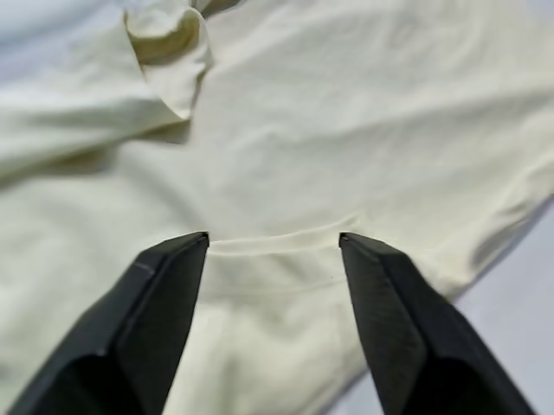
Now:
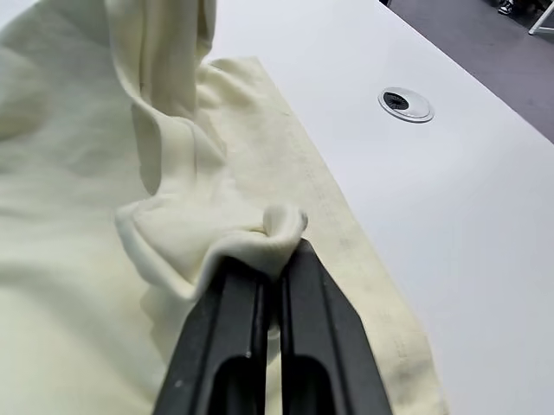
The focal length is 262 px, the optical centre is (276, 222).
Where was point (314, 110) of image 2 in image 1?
out of view
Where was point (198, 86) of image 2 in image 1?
out of view
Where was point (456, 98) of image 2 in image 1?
out of view
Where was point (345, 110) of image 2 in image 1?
out of view
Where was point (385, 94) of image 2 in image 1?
out of view
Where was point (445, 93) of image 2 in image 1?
out of view
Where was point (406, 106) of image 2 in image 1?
out of view
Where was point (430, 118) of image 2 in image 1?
out of view
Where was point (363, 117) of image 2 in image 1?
out of view
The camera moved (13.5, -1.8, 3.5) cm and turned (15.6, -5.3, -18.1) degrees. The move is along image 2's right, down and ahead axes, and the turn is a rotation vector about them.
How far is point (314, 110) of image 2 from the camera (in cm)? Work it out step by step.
Match in image 1: out of view, so can't triangulate
Depth ≈ 24.7 cm
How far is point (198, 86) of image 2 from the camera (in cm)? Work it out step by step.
Match in image 1: out of view, so can't triangulate
Depth ≈ 22.7 cm
